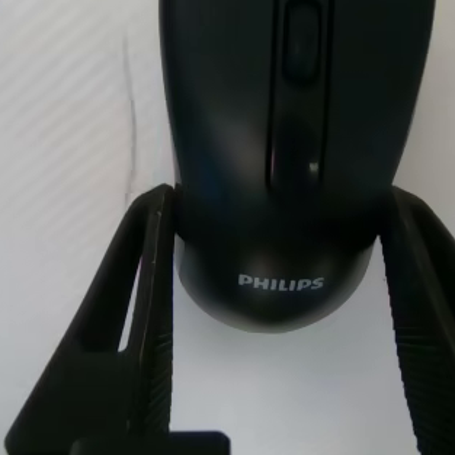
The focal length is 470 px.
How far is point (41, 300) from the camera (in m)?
0.183
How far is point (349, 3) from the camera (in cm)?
9.3
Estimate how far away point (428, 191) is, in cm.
17.6
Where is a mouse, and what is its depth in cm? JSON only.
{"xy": [284, 92], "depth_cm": 9.5}
